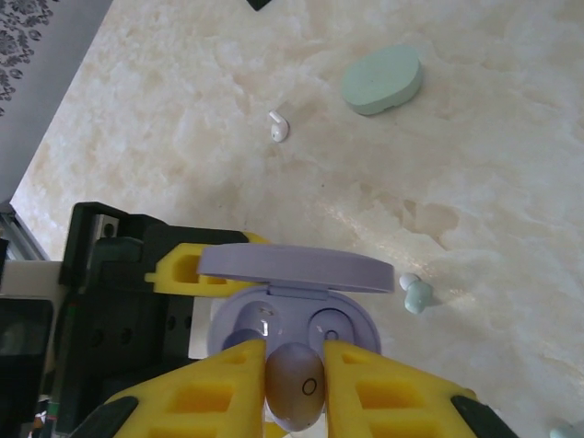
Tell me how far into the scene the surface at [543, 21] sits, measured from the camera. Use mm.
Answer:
244 mm
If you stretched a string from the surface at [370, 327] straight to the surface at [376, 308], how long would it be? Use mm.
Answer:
148 mm
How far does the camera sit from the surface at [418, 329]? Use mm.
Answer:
246 mm
